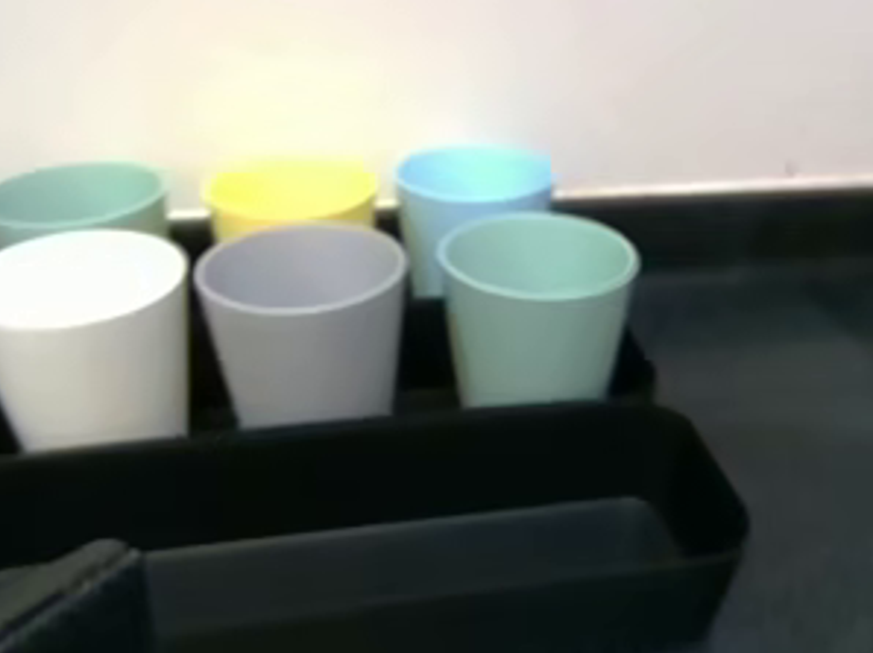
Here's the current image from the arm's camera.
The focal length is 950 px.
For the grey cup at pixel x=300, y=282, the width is 6.4 cm.
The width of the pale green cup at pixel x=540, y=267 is 6.5 cm.
